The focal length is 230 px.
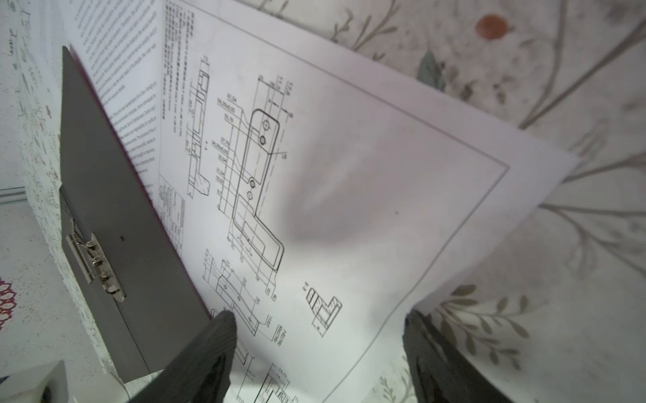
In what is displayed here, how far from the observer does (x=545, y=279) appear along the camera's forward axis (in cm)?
7.0

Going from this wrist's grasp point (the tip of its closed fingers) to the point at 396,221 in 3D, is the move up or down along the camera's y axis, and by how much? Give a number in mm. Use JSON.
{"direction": "up", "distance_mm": 41}

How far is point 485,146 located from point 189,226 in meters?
0.191

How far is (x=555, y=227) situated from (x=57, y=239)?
80.7 centimetres

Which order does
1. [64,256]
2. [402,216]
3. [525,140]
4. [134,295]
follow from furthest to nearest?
[64,256], [134,295], [402,216], [525,140]

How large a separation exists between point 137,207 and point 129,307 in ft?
0.605

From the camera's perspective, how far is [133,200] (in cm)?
21.7

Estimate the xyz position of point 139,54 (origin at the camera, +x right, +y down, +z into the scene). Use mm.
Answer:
(-129, -94, 160)

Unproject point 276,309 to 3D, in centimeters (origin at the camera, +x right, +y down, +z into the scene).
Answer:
(-2.8, 6.8, 14.3)

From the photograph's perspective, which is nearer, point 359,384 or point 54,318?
point 359,384

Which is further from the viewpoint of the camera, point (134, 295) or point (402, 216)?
point (134, 295)

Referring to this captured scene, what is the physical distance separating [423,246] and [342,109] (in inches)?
2.36

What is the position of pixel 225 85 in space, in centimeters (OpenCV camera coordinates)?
(-5.2, -5.6, 12.2)

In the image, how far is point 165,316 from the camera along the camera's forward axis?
0.244m

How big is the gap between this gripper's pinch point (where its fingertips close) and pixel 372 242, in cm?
3.9

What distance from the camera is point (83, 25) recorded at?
195mm

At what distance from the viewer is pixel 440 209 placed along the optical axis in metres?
0.081

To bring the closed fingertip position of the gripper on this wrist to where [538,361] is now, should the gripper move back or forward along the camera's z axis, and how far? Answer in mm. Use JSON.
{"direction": "back", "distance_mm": 19}

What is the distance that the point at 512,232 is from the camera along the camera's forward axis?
0.071m

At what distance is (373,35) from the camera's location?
8.0 cm

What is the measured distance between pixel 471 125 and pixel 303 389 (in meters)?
0.169

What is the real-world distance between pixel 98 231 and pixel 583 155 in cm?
44.6

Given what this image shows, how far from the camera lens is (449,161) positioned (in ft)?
0.250

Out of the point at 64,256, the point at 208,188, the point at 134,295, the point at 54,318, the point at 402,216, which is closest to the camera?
the point at 402,216

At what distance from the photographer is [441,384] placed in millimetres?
68

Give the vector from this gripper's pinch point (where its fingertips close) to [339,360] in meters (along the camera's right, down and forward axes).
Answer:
(0.011, 0.034, 0.029)
